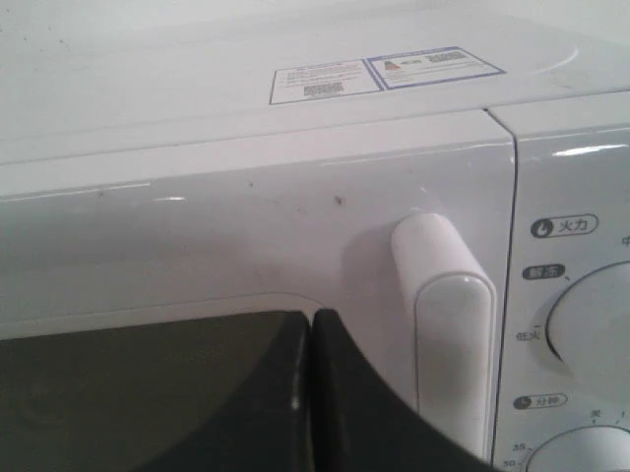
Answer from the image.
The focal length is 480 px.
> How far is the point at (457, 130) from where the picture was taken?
The depth is 14.2 cm.
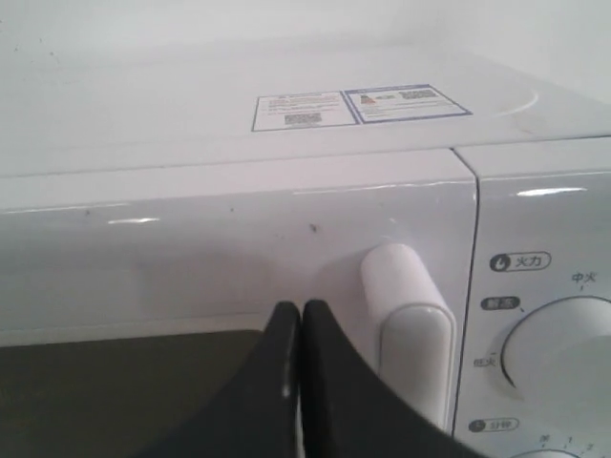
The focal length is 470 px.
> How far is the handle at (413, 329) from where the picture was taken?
The depth is 12.0 cm.
